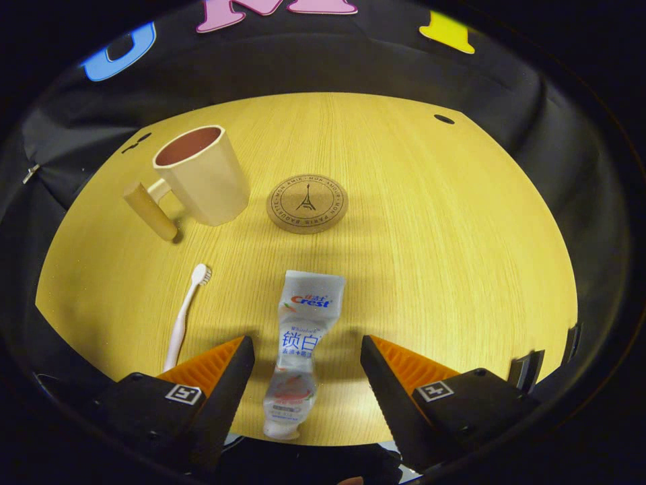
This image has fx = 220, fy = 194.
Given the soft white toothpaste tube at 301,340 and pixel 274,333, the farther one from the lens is pixel 274,333.
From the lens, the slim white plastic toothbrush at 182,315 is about 15.9 cm away.
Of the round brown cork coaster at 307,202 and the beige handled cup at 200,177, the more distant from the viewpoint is the round brown cork coaster.
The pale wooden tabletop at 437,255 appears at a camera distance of 20.1 cm.
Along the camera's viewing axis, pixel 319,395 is 13.4 cm out.
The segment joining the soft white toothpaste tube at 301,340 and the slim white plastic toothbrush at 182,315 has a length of 11.7 cm.
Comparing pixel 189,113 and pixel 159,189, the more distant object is pixel 189,113.
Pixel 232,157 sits 18.2 cm from the camera.
